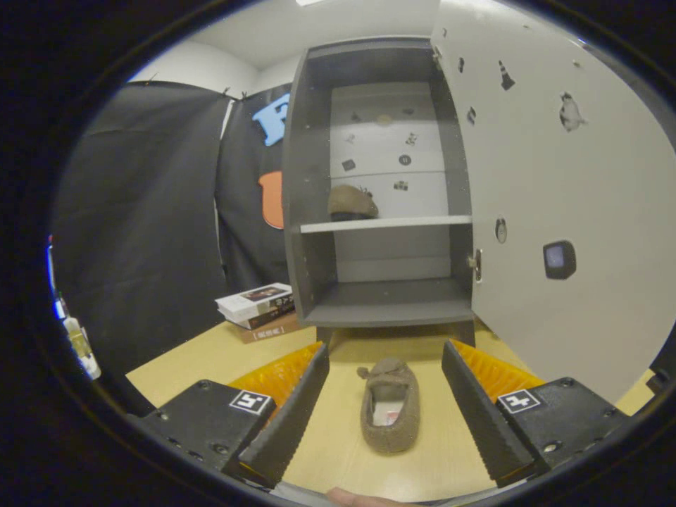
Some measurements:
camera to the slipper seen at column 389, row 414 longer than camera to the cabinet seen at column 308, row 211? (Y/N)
N.
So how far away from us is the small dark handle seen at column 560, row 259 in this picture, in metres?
Around 0.124 m.
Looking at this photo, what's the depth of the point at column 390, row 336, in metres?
Around 0.534 m.
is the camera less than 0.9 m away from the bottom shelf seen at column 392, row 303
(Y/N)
Y.
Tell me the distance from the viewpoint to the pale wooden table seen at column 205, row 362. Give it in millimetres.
Around 453 mm.
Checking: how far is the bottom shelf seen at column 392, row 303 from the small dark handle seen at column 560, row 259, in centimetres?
Around 37.0 cm.
